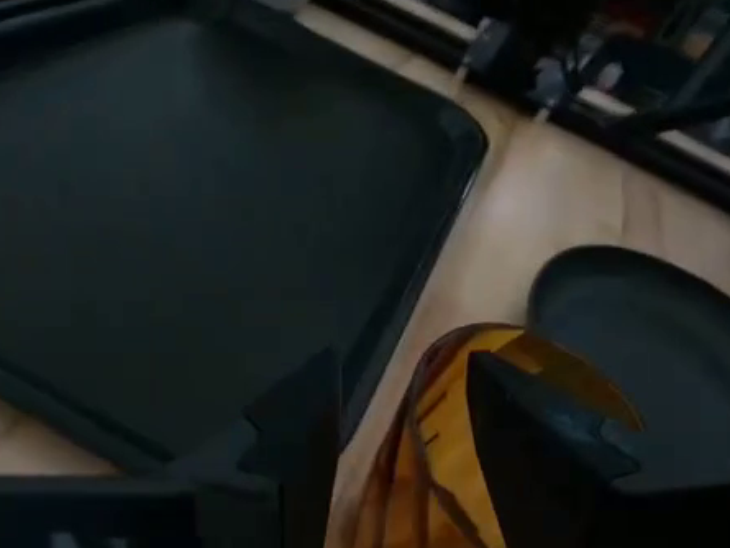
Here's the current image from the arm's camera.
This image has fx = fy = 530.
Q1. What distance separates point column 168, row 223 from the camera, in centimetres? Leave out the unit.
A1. 33.8

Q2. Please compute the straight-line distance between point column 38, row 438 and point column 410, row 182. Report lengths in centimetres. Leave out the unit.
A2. 32.2

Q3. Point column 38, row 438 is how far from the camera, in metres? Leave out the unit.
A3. 0.227

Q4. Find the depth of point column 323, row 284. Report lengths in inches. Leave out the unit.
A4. 13.5

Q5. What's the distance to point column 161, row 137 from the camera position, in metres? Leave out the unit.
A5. 0.393

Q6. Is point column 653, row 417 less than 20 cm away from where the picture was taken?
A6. nope

